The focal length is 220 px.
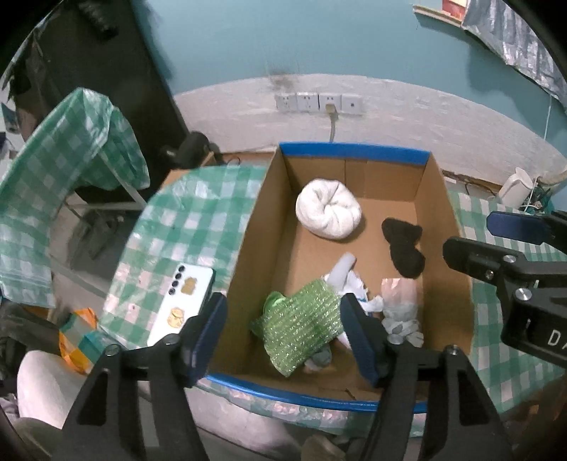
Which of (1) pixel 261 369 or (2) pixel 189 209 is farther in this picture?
(2) pixel 189 209

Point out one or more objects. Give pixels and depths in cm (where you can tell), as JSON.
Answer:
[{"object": "white kettle", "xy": [514, 192]}, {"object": "green checked tablecloth", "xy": [184, 220], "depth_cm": 40.2}, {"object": "black sock", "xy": [404, 248], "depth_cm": 24.9}, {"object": "white knotted cloth", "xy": [349, 280], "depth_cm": 25.9}, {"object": "open cardboard box", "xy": [248, 255], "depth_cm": 22.6}, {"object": "green sparkly cloth", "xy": [301, 326], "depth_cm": 22.5}]

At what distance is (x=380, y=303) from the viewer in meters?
0.220

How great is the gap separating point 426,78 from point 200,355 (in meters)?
0.891

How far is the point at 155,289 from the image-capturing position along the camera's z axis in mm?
330

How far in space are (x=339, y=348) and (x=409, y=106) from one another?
822 millimetres

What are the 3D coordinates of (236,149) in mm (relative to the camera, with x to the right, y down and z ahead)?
(-227, -447, 1010)

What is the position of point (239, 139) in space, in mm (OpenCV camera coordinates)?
(-203, -474, 949)

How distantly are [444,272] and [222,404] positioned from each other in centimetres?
71.3

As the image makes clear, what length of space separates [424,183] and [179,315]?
0.417 meters

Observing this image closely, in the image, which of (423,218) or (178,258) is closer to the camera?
(423,218)

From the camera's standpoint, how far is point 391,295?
0.764 ft

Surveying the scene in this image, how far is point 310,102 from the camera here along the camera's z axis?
0.710 meters

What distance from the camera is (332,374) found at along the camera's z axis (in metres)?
0.222

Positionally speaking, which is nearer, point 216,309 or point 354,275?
point 216,309

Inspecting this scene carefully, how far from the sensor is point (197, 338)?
0.075 metres

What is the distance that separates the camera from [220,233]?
0.372 m

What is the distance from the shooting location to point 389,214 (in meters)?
0.321
